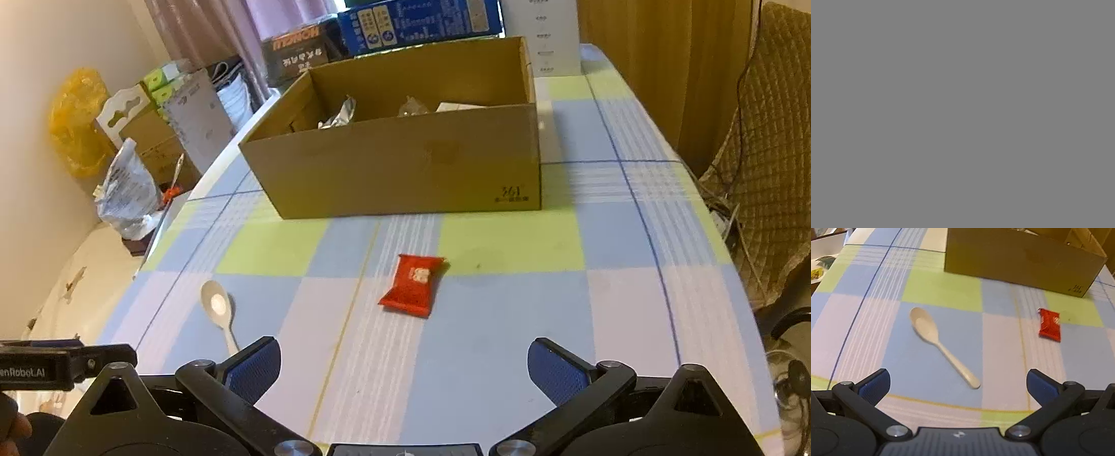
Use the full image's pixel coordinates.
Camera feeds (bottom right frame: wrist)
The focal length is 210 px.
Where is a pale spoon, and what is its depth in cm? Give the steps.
Location: (926, 328)
Edges: (912, 308), (969, 386)
Size in pixels = √((969 − 912)² + (386 − 308)²) = 97 px
Actual size ≈ 14.8 cm
Depth = focal length × actual size / size in pixels = 210 × 14.8 / 97 = 32.0 cm
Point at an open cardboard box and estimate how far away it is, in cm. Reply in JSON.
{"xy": [1019, 258], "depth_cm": 38.1}
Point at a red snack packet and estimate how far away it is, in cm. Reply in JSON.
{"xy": [1050, 324], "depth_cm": 35.4}
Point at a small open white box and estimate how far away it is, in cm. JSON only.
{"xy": [811, 267], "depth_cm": 75.3}
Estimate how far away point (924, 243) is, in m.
0.487
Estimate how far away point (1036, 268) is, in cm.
39.6
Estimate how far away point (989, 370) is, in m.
0.308
